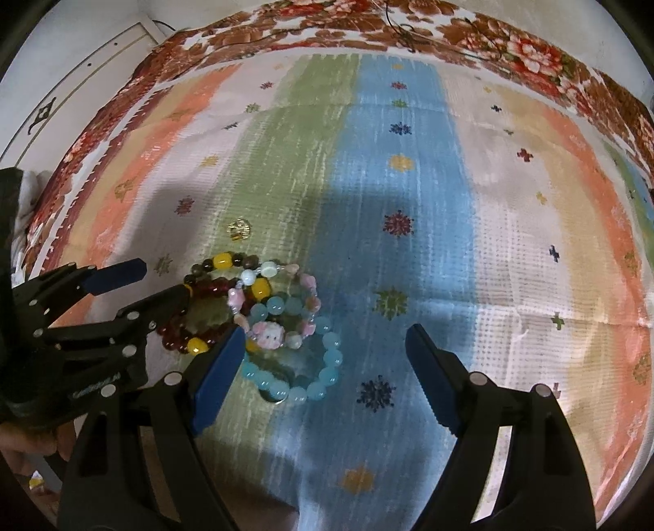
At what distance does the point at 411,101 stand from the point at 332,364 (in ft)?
0.944

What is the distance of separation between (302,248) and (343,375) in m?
0.090

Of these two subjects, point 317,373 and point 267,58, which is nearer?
point 317,373

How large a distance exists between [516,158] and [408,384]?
243 millimetres

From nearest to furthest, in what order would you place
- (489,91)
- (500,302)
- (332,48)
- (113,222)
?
(500,302) < (113,222) < (489,91) < (332,48)

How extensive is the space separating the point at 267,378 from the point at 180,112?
1.308ft

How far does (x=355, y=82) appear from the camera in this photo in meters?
0.267

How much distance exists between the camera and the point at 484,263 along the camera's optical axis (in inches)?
6.07

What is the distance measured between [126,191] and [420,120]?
1.177ft

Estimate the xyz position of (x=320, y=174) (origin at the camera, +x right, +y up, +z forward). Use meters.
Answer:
(-0.005, 0.075, 0.201)

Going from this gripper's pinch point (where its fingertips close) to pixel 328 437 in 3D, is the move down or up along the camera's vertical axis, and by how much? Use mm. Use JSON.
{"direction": "down", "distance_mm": 67}

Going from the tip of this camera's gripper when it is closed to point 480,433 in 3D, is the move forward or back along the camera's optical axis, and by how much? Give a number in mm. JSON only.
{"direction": "back", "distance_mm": 82}

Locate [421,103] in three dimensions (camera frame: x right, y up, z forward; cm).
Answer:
(11.2, 19.2, 23.9)

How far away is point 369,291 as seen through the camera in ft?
0.518

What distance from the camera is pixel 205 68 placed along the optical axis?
37.6cm

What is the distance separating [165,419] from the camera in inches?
1.95

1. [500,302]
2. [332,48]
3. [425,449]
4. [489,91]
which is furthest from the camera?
[332,48]

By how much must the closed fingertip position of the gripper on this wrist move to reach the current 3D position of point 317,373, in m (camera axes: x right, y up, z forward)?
(-0.007, -0.030, 0.013)

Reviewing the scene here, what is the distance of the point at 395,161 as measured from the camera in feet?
0.650

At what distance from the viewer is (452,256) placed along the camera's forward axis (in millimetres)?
159

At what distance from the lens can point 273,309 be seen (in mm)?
152

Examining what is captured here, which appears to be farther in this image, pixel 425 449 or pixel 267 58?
pixel 267 58

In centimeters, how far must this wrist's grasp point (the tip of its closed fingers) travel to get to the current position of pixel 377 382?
4.5

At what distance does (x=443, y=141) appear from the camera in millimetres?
205

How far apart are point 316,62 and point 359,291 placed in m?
0.373

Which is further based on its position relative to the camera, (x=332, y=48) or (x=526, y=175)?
(x=332, y=48)

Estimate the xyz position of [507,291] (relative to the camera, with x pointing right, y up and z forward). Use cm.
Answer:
(12.8, -1.9, 14.4)
